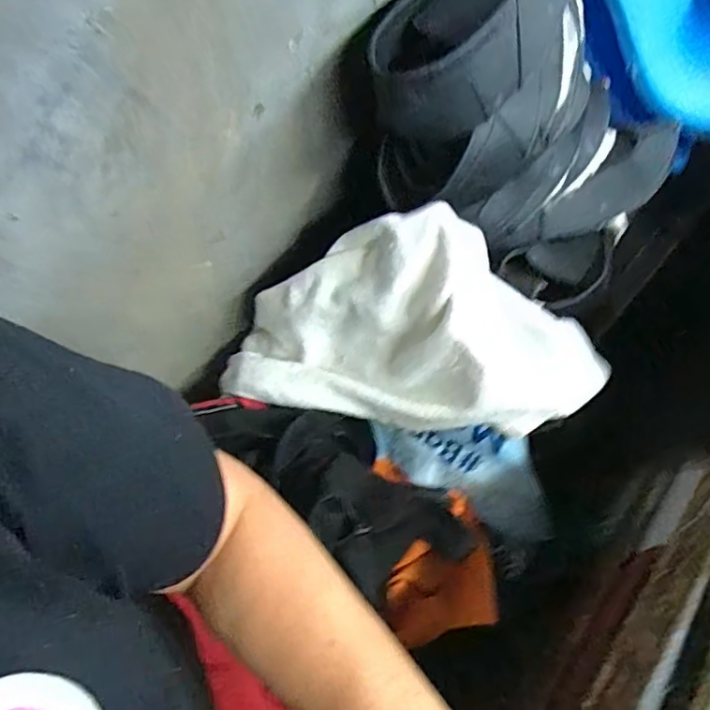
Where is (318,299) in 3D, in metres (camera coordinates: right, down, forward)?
(-0.038, -0.058, 0.603)

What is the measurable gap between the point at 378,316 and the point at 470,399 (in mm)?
123

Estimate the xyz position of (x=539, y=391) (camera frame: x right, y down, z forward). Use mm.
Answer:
(168, 34, 526)

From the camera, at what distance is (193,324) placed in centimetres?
64.3

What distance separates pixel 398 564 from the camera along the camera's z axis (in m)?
0.530

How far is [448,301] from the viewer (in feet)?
1.753

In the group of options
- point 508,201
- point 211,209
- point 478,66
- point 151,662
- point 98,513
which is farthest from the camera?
point 508,201

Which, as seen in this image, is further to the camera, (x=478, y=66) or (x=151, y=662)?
(x=478, y=66)

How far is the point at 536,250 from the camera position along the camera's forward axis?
0.723 metres

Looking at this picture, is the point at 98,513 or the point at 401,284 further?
the point at 401,284

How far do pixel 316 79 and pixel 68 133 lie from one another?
23.8 cm

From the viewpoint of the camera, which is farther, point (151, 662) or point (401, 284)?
point (401, 284)

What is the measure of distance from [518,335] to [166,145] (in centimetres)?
35.0

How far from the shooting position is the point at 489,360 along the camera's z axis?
0.530 meters

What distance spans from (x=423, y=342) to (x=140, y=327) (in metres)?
0.279

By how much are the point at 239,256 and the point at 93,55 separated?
275 millimetres

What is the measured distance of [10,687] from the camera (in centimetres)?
19.9

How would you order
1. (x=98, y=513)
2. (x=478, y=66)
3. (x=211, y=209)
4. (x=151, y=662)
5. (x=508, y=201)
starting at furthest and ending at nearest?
(x=508, y=201) → (x=211, y=209) → (x=478, y=66) → (x=151, y=662) → (x=98, y=513)

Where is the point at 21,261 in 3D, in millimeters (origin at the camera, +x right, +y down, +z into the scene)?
(-251, -70, 432)

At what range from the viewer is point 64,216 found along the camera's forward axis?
17.33 inches

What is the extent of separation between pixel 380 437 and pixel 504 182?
308 millimetres

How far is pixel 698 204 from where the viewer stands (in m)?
0.870

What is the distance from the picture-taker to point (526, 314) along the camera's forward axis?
0.537 metres
